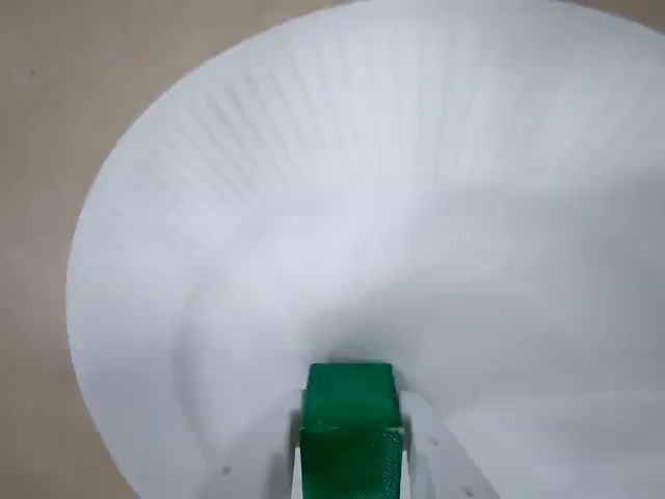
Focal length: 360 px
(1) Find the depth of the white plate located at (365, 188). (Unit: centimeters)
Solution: roughly 5.9 centimeters
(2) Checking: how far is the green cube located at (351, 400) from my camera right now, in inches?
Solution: roughly 2.5 inches
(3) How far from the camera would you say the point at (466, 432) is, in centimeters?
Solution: roughly 7.5 centimeters
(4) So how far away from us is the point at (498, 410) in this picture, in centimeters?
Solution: roughly 7.1 centimeters
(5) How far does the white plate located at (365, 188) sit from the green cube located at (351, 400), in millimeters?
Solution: roughly 37 millimeters
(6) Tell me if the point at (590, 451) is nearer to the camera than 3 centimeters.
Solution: no
